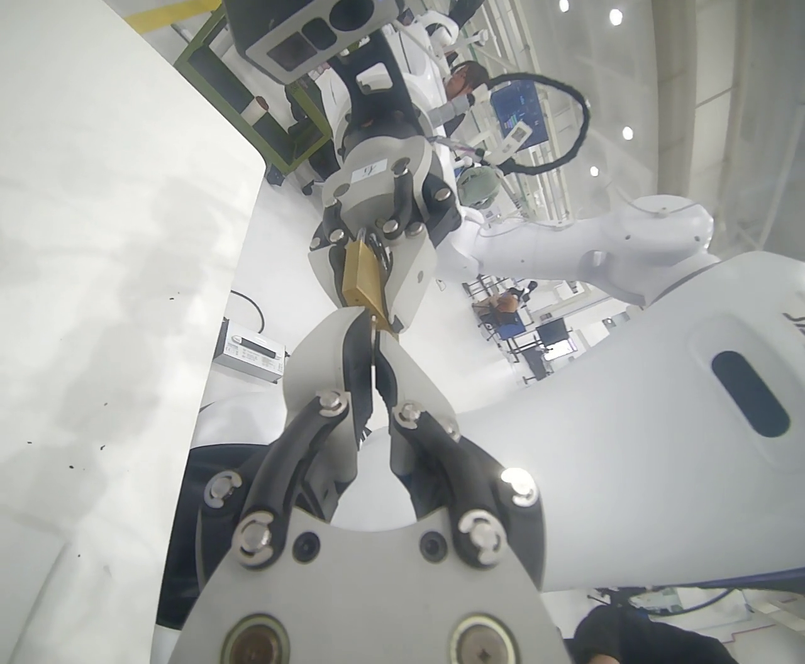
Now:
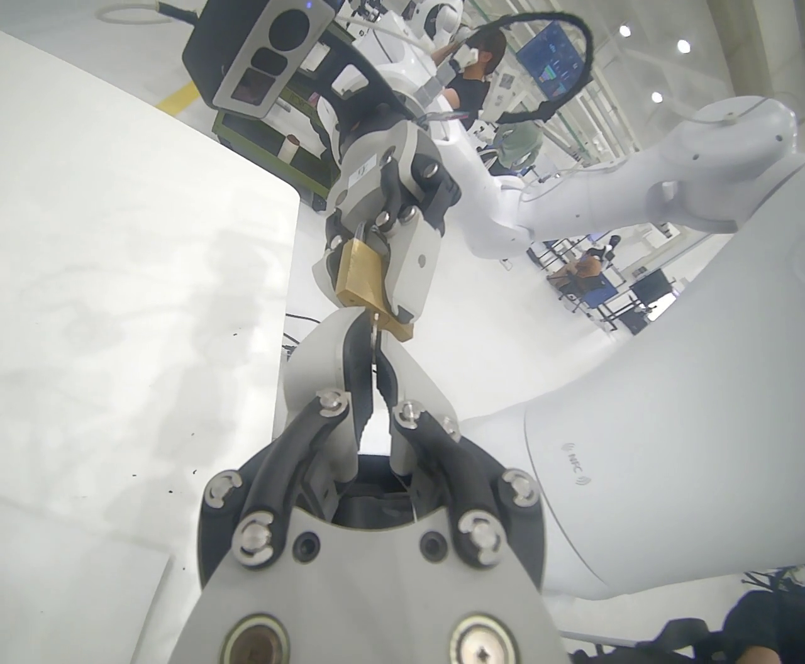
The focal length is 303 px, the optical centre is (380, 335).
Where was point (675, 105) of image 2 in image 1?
[606, 181]
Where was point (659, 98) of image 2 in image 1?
[596, 172]
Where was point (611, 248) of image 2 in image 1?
[528, 291]
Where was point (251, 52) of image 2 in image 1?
[306, 18]
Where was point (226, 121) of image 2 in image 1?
[192, 60]
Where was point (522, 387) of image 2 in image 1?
hidden
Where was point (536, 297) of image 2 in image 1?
[459, 319]
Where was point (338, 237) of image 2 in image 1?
[339, 232]
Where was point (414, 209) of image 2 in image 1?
[422, 226]
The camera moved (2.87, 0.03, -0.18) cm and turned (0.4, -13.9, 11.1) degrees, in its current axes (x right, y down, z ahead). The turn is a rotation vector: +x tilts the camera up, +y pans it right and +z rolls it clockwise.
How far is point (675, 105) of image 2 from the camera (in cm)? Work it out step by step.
Match in image 1: (606, 181)
Lens distortion: too large to triangulate
Depth ≈ 369.3 cm
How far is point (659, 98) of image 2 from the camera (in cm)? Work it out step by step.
Match in image 1: (596, 172)
Lens distortion: too large to triangulate
Depth ≈ 375.8 cm
